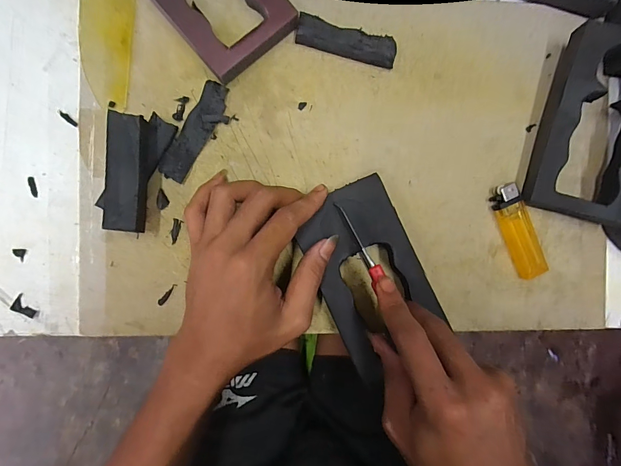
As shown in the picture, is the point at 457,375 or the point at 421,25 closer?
the point at 457,375

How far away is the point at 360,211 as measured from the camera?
0.266 metres

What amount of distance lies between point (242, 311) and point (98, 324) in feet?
0.449

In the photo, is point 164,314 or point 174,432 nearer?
point 174,432

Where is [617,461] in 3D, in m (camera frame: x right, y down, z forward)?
(0.971, 0.722, 1.070)

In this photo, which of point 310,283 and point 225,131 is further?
point 225,131

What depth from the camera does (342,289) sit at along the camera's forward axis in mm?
264

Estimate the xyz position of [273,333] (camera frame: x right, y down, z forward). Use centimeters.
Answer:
(-2.5, 6.7, 22.9)

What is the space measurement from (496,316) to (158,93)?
13.11 inches

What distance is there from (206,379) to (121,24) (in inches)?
10.77

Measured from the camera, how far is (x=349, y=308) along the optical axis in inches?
10.38

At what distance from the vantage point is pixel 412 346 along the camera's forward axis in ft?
0.657

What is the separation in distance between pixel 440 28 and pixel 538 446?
1284 mm

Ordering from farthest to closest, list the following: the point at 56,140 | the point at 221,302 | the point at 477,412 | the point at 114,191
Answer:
the point at 56,140 > the point at 114,191 > the point at 221,302 > the point at 477,412

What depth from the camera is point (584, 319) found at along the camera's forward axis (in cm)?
30.0

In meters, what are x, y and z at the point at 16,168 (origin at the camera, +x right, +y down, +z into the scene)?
(-0.226, -0.050, 0.272)

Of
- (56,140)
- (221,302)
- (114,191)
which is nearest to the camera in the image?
(221,302)

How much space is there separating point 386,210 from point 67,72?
269mm

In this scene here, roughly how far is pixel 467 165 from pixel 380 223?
0.098m

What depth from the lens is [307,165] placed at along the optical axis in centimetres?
28.6

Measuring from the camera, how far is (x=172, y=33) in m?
0.276

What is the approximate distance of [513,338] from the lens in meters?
1.036

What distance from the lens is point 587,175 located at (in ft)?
1.000
